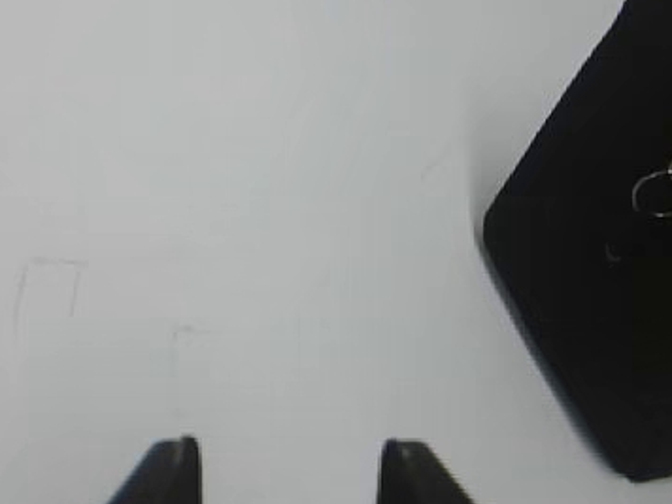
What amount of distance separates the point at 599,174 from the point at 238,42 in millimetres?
284

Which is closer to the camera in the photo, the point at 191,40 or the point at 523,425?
the point at 523,425

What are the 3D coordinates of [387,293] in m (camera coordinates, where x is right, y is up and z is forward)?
(0.026, -0.021, 0.476)

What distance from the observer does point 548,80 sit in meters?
0.62

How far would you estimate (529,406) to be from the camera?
0.44 metres

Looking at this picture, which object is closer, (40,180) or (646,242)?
(646,242)

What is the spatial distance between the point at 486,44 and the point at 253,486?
1.228ft

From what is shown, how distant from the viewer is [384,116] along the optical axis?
1.889ft

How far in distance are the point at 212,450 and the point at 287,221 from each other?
148mm

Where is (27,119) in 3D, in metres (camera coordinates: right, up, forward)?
(-0.180, 0.077, 0.531)

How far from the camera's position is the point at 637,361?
1.316 feet

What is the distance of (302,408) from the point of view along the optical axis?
420 mm

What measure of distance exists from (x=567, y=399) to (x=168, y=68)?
1.031 feet

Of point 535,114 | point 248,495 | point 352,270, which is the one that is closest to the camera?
point 248,495

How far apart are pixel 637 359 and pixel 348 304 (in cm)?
13.8

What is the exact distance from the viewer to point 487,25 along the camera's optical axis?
66.0 cm

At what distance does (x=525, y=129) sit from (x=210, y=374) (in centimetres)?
27.1

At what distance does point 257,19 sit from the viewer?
0.63 metres

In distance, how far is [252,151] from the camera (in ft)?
1.76

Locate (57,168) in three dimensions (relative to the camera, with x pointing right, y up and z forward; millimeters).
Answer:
(-155, 46, 506)

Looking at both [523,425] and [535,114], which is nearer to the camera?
[523,425]

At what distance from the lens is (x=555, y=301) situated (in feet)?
1.48

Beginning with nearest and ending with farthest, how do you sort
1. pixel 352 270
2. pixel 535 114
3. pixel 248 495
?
pixel 248 495 < pixel 352 270 < pixel 535 114
